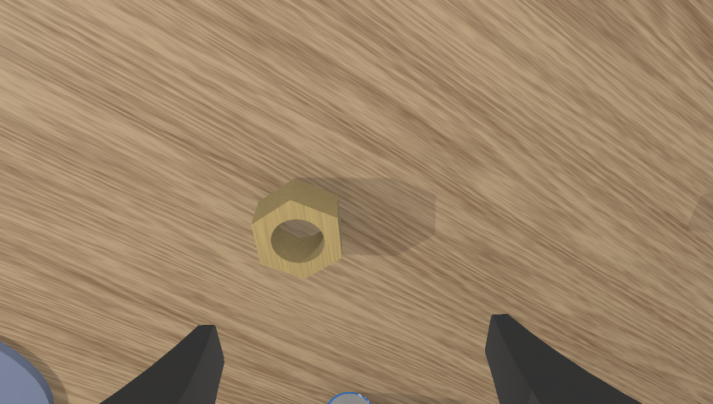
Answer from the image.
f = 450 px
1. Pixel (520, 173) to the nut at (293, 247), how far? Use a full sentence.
The actual distance between pixel (520, 173) and the nut at (293, 247) is close to 10 centimeters.
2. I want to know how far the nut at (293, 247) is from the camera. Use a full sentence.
The z-distance from the camera to the nut at (293, 247) is 18 centimeters.
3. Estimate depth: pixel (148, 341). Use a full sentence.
From the look of it, pixel (148, 341) is 22 centimeters from the camera.
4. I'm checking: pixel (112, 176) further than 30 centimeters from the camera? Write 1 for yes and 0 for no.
0
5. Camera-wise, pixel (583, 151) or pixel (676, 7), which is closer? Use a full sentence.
Looking at pixel (583, 151) and pixel (676, 7), what sits nearer the lens is pixel (676, 7).
